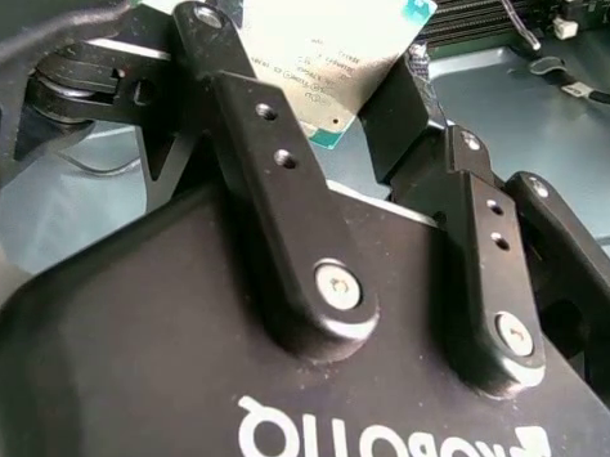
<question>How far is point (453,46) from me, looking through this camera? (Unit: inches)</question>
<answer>Depth: 10.4 in.</answer>
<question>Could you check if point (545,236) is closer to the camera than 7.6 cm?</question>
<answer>No.</answer>
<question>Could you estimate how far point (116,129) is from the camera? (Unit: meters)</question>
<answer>0.294 m, roughly.</answer>
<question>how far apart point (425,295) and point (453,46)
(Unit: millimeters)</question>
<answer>~208 mm</answer>
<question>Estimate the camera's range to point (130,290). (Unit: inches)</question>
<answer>Roughly 2.8 in.</answer>
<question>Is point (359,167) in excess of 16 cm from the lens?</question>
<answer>Yes.</answer>
